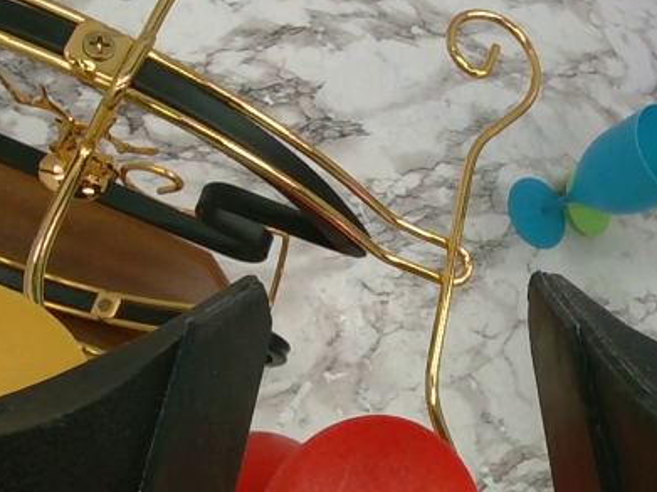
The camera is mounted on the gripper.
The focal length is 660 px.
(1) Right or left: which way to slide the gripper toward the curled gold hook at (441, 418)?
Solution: My answer: right.
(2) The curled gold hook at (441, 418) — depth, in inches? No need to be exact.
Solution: Somewhere near 9 inches.
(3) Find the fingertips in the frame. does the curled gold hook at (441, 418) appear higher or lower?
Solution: The curled gold hook at (441, 418) is lower in the frame.
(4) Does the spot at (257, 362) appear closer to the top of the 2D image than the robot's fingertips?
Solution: No.
